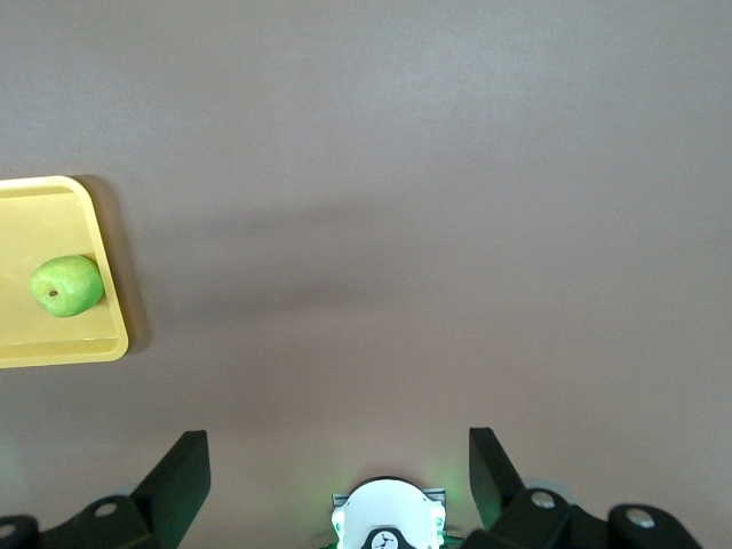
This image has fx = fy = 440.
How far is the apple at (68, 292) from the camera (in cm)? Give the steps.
Real size ≈ 7.9 cm
Opposite edges: (55, 257), (77, 314)
Apparent size = √((77 - 55)² + (314 - 257)²) = 61 px
Distance = focal length × real size / apparent size = 440 × 7.9 / 61 = 57.0 cm
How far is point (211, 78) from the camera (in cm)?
54.1
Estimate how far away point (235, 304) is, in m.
0.64
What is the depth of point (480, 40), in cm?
51.5
